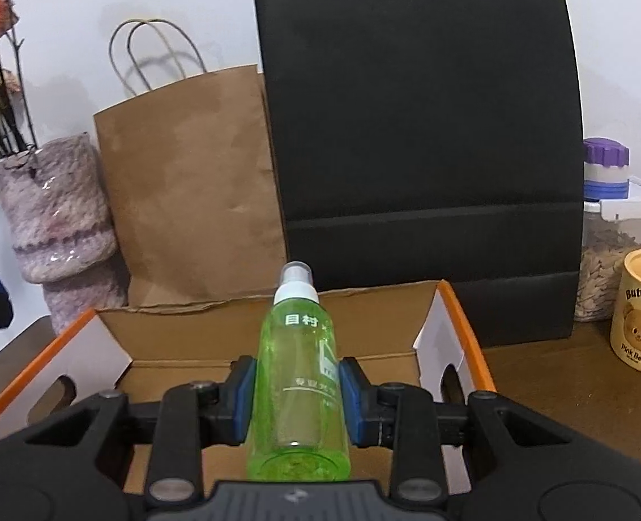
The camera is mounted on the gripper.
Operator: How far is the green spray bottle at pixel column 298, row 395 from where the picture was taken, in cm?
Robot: 11.3 cm
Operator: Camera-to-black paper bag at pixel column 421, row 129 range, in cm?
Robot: 30.5 cm
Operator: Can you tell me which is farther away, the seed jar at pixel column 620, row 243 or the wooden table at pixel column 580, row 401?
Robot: The seed jar
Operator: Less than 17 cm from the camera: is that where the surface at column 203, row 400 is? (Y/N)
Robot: Y
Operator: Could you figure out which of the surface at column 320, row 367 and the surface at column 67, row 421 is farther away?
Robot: The surface at column 320, row 367
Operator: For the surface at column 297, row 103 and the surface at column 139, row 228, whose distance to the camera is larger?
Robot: The surface at column 139, row 228
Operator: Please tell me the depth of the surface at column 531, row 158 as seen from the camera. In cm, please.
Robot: 29.5 cm
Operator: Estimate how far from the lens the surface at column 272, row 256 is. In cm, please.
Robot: 40.2 cm
